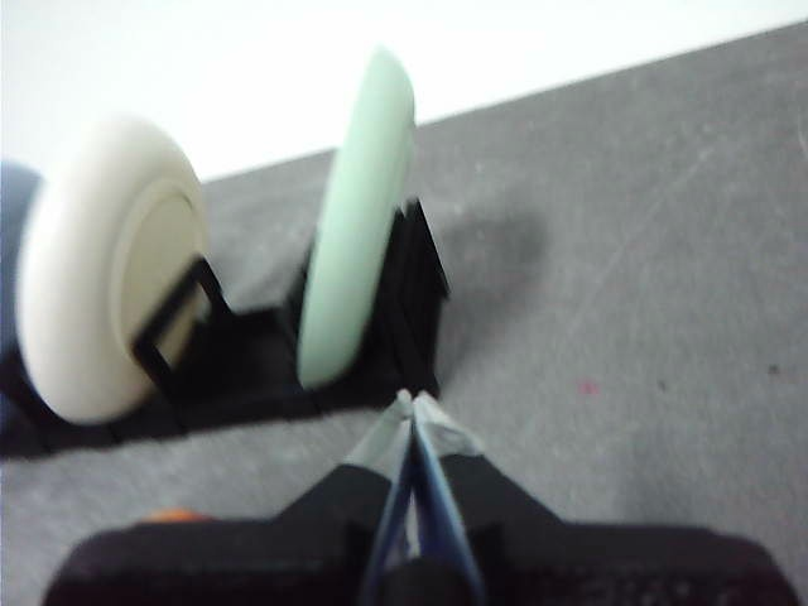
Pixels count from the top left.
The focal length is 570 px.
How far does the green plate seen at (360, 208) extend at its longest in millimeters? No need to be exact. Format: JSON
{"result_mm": 177}

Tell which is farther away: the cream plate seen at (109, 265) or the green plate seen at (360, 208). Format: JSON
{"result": "cream plate"}

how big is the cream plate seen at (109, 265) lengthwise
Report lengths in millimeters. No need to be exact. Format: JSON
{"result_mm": 178}

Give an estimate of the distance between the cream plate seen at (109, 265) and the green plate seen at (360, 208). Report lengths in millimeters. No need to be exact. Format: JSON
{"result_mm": 156}

